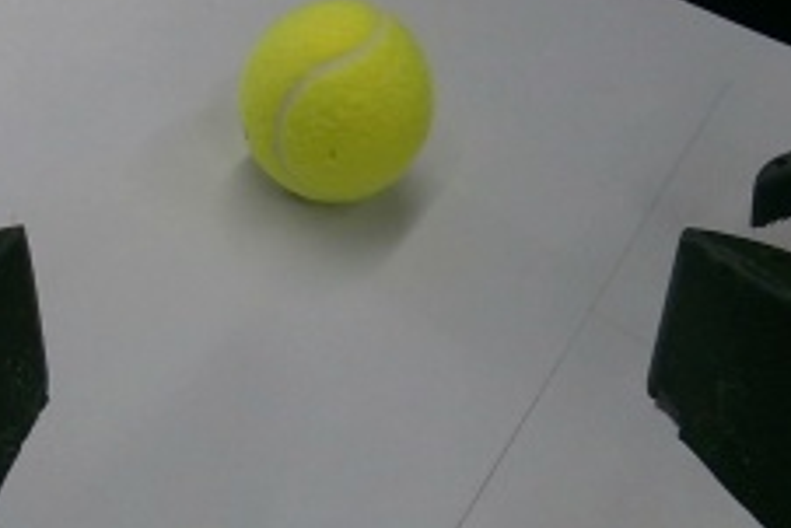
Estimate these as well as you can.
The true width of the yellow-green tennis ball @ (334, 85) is 6.3 centimeters.
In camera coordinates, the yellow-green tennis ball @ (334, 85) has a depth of 23.3 centimeters.
